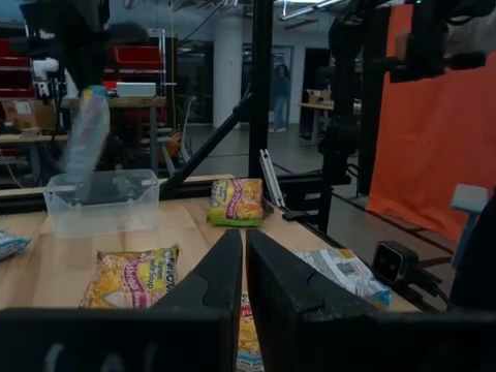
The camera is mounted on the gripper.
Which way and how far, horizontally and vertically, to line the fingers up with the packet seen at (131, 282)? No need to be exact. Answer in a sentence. Lining up the fingers on the packet seen at (131, 282) means moving them 11 centimetres to the left and 18 centimetres down.
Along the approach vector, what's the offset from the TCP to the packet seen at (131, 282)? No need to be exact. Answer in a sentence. Projected onto the approach axis, the distance from the fingertips to the packet seen at (131, 282) comes to 23 centimetres.
